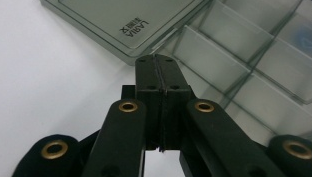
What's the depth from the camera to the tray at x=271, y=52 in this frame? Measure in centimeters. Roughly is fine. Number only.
20
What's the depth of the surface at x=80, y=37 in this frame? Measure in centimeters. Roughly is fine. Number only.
20
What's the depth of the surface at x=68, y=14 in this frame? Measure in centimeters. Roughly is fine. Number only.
21
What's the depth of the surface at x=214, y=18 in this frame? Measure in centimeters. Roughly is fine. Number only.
21
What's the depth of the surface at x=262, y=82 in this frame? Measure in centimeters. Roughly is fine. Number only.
17
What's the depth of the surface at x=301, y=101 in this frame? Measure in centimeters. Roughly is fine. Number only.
22
